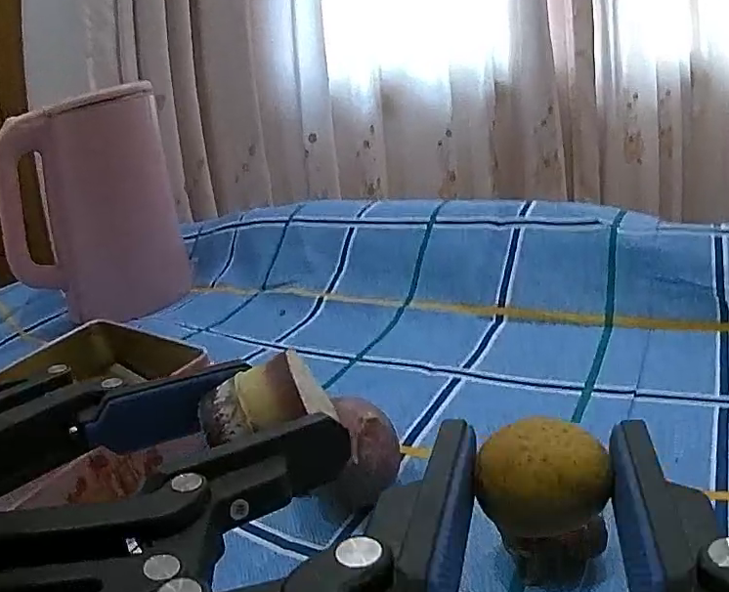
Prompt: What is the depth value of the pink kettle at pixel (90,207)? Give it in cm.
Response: 53cm

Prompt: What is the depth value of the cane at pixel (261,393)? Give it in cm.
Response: 16cm

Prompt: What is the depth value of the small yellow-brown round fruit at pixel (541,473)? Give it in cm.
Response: 11cm

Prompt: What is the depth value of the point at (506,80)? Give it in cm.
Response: 142cm

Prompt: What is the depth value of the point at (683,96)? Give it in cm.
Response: 172cm

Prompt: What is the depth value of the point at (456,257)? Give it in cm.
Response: 46cm

